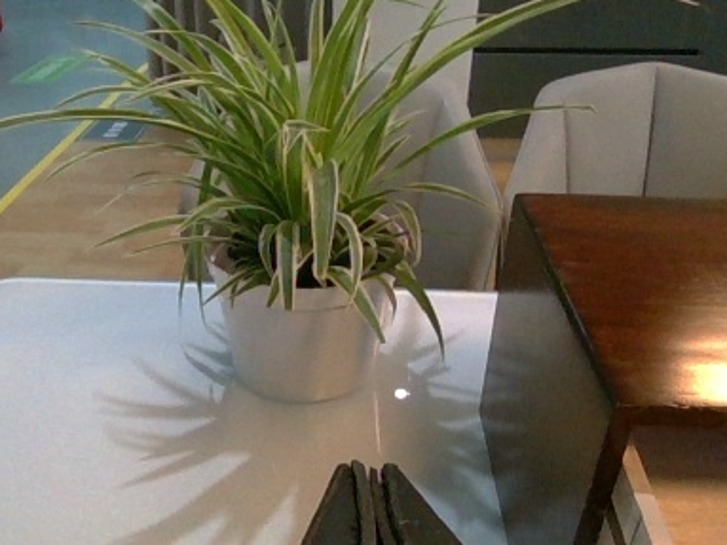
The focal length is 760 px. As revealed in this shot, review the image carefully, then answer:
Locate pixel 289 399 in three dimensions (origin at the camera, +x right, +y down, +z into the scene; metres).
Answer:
(-0.067, 0.115, 0.677)

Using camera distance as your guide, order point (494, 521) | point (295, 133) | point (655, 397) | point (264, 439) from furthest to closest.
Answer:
1. point (264, 439)
2. point (494, 521)
3. point (295, 133)
4. point (655, 397)

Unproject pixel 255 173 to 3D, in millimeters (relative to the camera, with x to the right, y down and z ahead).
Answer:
(-87, -78, 605)

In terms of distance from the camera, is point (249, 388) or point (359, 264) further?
point (249, 388)

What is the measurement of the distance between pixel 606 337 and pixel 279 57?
0.358 meters

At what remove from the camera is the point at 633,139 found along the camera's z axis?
119.0 centimetres

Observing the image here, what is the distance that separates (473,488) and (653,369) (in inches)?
10.18

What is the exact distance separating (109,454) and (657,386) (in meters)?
0.438

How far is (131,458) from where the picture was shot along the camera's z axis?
604mm

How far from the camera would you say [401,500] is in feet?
0.285

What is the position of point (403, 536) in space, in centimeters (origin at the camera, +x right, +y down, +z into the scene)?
(0.4, 2.8, 8.0)

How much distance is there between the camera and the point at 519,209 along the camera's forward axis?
1.856 feet

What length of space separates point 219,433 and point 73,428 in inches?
5.10

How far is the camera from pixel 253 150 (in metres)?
0.597

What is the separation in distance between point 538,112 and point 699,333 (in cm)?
78.3

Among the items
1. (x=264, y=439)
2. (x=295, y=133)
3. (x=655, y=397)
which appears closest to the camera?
(x=655, y=397)

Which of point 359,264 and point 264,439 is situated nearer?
point 359,264

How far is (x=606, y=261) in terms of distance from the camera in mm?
478

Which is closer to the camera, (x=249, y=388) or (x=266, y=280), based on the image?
(x=266, y=280)

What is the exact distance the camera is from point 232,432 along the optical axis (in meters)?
0.643

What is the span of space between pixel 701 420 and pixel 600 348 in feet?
0.190

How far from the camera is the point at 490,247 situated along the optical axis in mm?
1087

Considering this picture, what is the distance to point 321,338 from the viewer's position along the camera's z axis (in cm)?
63.3
